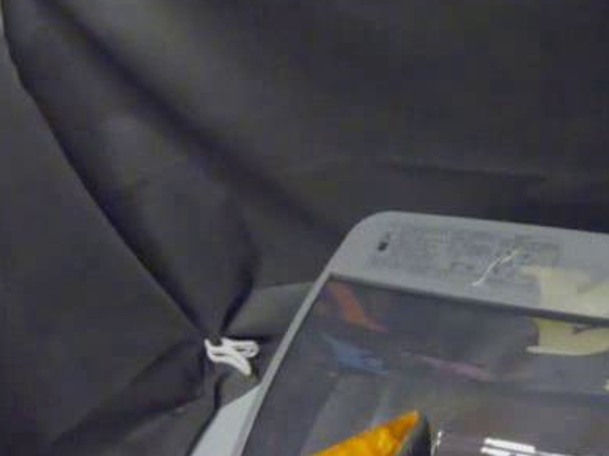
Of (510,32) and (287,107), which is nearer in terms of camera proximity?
(510,32)

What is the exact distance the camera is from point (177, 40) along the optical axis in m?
0.671

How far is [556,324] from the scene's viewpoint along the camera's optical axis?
25.5 cm

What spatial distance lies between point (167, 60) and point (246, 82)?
5.93 inches

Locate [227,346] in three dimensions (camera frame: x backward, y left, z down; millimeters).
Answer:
(-1166, 203, 305)

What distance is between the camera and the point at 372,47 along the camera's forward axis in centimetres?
54.5

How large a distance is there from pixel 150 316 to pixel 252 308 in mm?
239

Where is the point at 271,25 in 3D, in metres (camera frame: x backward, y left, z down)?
(-0.582, 0.064, -0.273)

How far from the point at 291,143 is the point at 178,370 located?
71.5 cm

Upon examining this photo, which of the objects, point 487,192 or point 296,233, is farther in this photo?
point 296,233

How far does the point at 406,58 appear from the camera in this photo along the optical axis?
535 mm

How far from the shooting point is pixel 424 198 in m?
0.706

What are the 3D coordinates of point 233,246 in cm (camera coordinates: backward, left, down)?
(-102.0, 14.7, 4.0)

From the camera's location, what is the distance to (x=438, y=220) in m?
0.338

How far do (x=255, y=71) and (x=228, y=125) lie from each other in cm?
12.9

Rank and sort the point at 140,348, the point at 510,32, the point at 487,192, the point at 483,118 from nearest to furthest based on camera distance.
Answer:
1. the point at 510,32
2. the point at 483,118
3. the point at 487,192
4. the point at 140,348

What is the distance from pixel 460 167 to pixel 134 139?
22.97 inches

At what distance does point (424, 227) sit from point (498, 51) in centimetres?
27.5

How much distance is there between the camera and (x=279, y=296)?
1.077 metres

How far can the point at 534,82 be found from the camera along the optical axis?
48.2 centimetres

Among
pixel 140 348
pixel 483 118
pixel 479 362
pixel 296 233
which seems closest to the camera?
pixel 479 362

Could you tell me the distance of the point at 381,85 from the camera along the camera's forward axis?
0.582 metres

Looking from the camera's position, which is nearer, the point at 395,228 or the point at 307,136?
the point at 395,228
